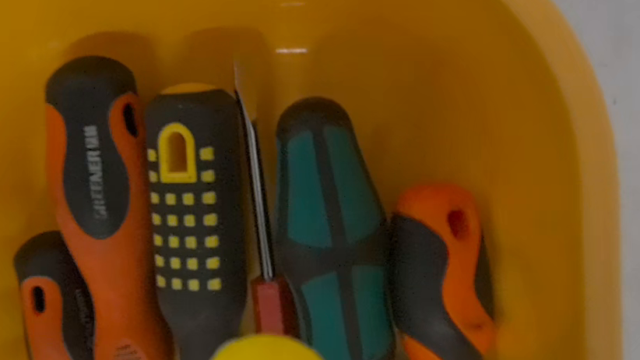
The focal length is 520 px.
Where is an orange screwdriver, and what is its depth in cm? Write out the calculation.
Pixel: (93, 126)
Edge pixels: (66, 244), (149, 233)
Span in pixels = sqrt((149 - 66)^2 + (244 - 233)^2) = 84 px
Actual span: about 2.3 cm
Distance = focal length * actual span / span in pixels = 520 * 2.3 / 84 = 14.2 cm
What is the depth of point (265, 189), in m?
0.151
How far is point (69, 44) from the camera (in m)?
0.148
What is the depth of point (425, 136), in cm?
14.8
